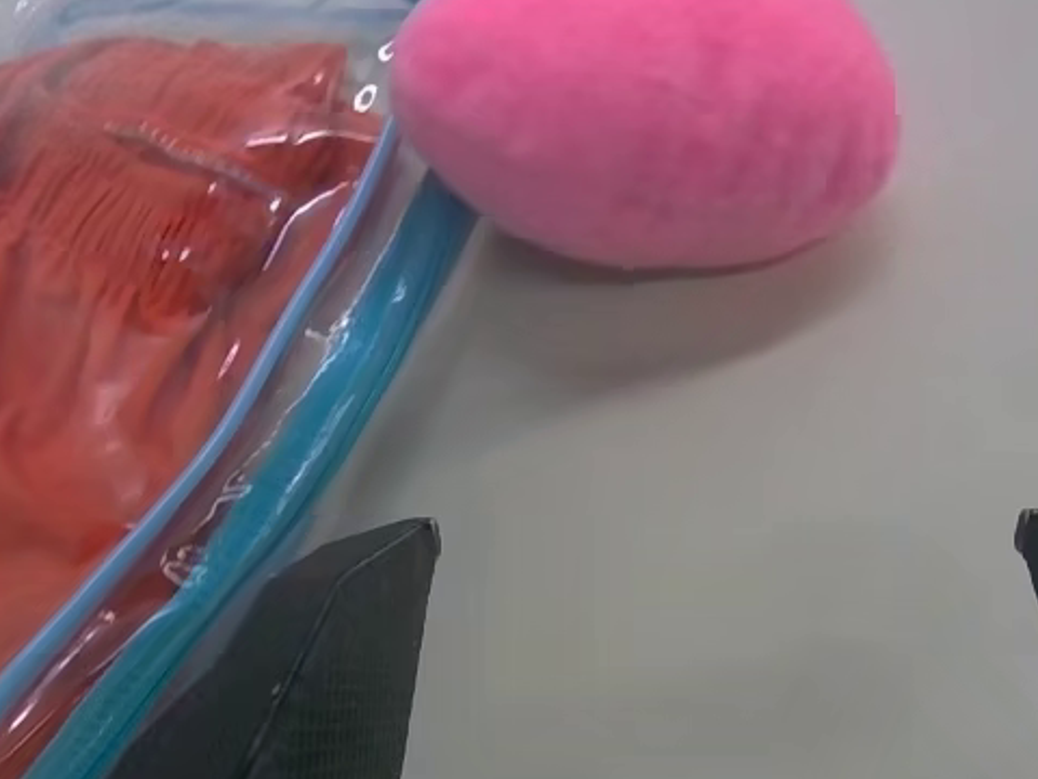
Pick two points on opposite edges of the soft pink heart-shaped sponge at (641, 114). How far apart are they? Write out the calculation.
True span ~ 9.0 cm
Opposite edges: (398, 114), (896, 114)
Apparent span = 896 - 398 = 498 px
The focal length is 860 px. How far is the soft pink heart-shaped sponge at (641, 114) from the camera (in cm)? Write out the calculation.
Depth = focal length * true span / apparent span = 860 * 9.0 / 498 = 15.5 cm
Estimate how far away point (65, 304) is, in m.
0.16
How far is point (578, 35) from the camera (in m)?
0.14
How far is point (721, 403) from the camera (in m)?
0.17
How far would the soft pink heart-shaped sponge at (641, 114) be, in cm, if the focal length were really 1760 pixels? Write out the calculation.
Depth = focal length * true span / apparent span = 1760 * 9.0 / 498 = 31.8 cm
